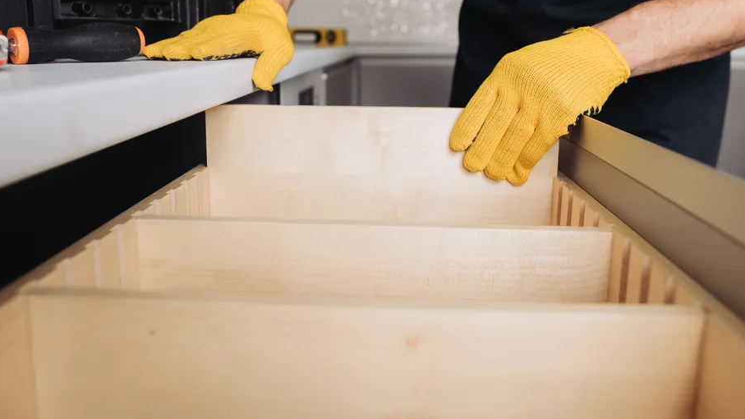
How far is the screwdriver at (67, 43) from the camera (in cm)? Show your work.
Edges: (8, 45), (145, 41)
Actual size parallel to the image plane ≈ 15.1 cm
Size in the image = √((145 - 8)² + (45 - 41)²) = 137 px
Focal length ≈ 640 px
Distance from the camera = focal length × actual size / size in the image = 640 × 15.1 / 137 = 70.5 cm
